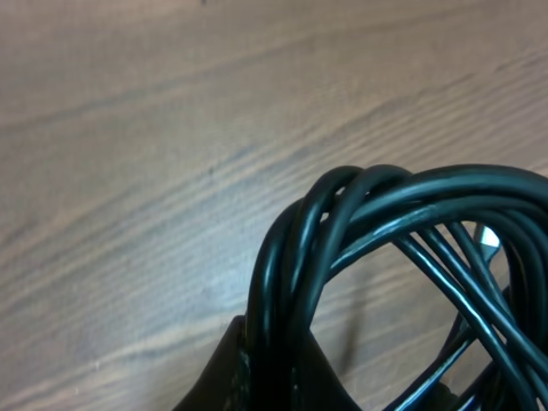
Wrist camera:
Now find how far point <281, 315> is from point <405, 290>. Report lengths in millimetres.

257

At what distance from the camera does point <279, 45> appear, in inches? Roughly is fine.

15

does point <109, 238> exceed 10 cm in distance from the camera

Yes

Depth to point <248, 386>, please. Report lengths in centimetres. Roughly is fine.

8

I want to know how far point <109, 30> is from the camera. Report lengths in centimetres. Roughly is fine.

36

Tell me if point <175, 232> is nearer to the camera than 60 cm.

Yes

